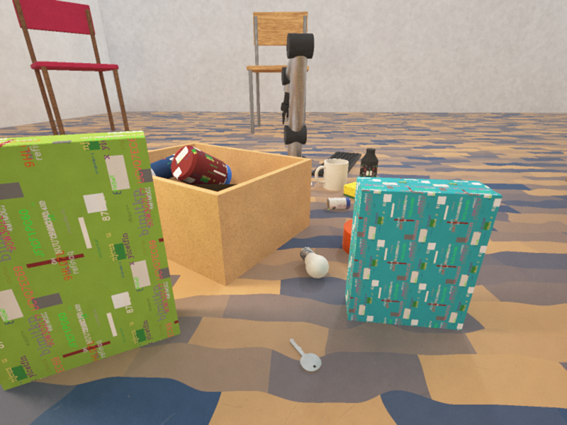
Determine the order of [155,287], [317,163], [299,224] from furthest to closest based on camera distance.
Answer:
1. [317,163]
2. [299,224]
3. [155,287]

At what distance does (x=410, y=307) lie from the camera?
42.3cm

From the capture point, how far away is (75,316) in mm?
348

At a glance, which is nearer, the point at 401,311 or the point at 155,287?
the point at 155,287

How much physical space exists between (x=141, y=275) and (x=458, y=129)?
8.845 feet

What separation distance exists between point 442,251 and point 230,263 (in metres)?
0.330

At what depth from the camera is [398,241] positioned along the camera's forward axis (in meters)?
0.385

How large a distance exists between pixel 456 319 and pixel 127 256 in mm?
447

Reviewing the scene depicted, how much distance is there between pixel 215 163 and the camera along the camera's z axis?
2.167ft

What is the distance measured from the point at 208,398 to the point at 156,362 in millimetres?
90

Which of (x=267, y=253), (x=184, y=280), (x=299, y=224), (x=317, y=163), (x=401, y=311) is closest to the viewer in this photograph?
(x=401, y=311)

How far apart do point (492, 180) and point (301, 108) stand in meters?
0.777

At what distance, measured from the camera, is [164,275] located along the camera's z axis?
379 mm

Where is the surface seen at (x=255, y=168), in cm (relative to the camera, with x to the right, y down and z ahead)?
(-7.3, -11.6, 77.4)

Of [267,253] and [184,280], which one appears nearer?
[184,280]

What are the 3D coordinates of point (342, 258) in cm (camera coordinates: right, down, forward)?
(12.1, 9.5, 60.6)

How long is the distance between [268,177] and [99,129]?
2.448 m

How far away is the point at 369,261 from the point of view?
0.402 m

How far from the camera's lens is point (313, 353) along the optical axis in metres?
0.392

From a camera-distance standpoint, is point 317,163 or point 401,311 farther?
point 317,163

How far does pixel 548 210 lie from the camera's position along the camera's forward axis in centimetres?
84.5

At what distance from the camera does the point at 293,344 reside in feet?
1.316

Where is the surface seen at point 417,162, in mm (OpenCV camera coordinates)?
(622, -232, 1375)
